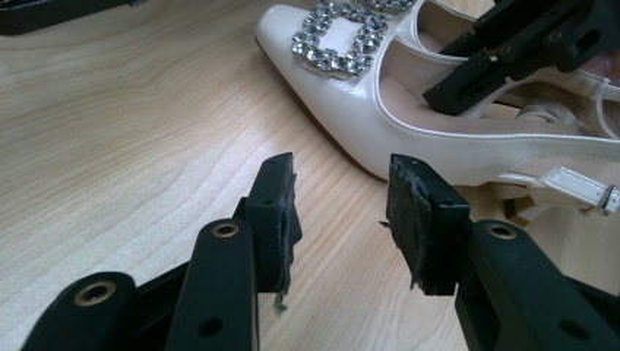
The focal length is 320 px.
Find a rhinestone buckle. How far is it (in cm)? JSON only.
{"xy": [322, 60], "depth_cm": 15.6}
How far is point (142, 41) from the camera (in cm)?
16.8
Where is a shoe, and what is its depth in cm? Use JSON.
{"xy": [367, 106], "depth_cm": 15.8}
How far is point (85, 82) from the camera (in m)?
0.146
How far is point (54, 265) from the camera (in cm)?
11.2
